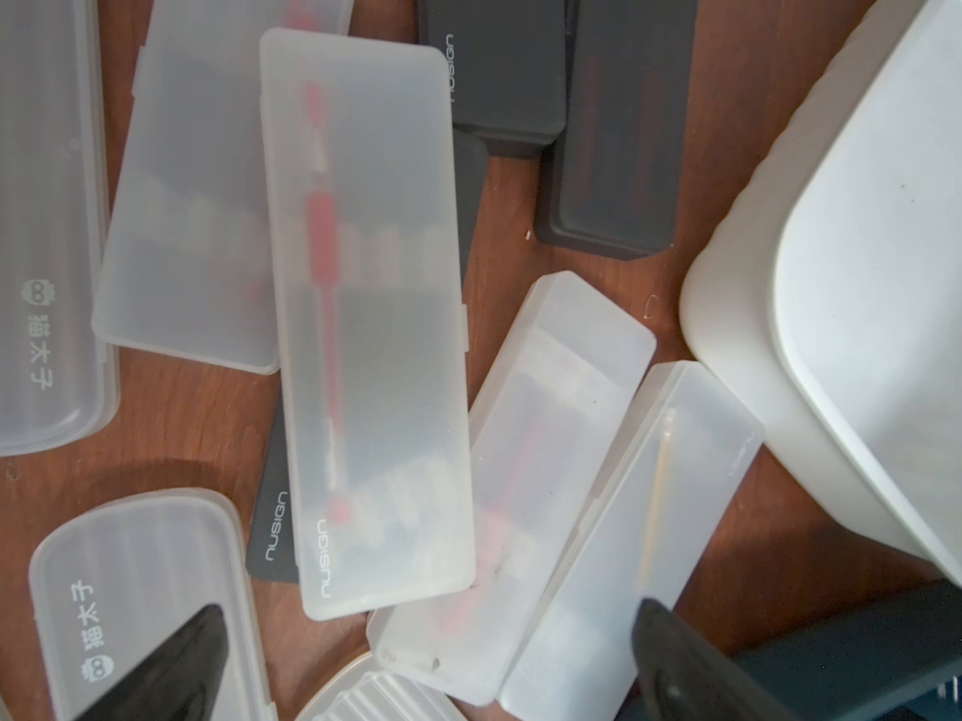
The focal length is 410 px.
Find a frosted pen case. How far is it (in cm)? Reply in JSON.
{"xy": [370, 333], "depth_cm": 16.1}
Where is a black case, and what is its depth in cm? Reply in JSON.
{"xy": [273, 530], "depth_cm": 17.2}
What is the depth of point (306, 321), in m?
0.154
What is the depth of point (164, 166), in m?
0.162
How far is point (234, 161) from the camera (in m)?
0.169
